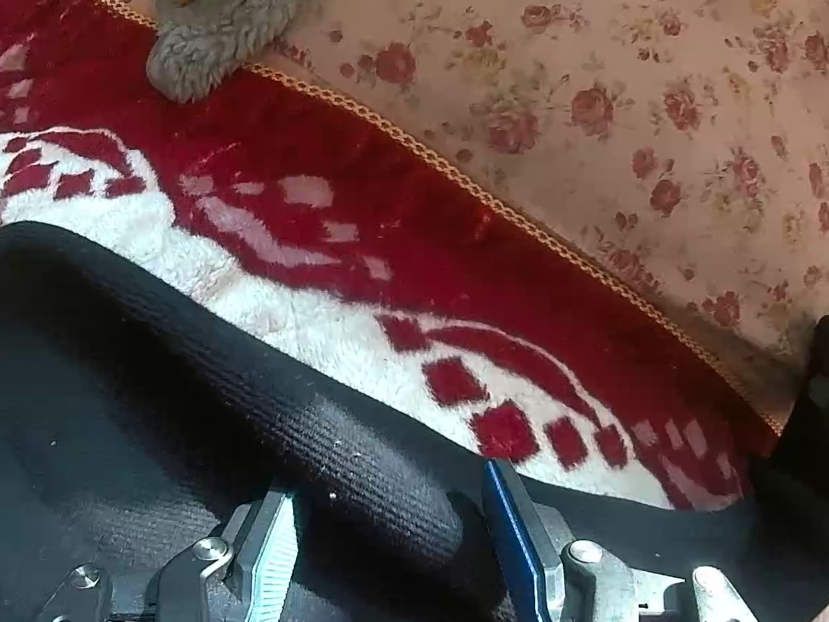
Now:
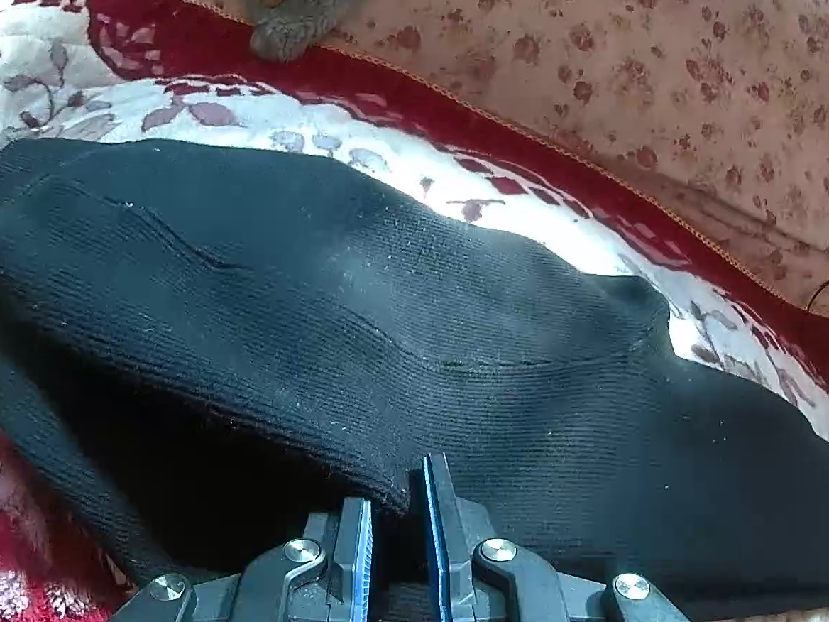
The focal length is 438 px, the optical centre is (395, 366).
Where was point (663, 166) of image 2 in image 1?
[745, 324]
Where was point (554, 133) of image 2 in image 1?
[605, 255]
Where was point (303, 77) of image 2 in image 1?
[207, 134]
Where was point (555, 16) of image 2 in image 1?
[646, 59]
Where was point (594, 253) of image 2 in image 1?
hidden
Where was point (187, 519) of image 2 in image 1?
out of view
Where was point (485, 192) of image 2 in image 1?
hidden
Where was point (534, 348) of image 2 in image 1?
out of view
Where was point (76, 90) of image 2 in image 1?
out of view
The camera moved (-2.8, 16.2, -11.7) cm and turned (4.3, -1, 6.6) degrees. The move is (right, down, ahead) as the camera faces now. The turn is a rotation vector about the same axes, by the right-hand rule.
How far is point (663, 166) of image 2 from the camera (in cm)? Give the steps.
Match in image 1: (745, 324)
Lens distortion: too large to triangulate
Depth: about 34.8 cm
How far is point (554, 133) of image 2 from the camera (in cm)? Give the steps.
Match in image 1: (605, 255)
Lens distortion: too large to triangulate
Depth: about 36.1 cm
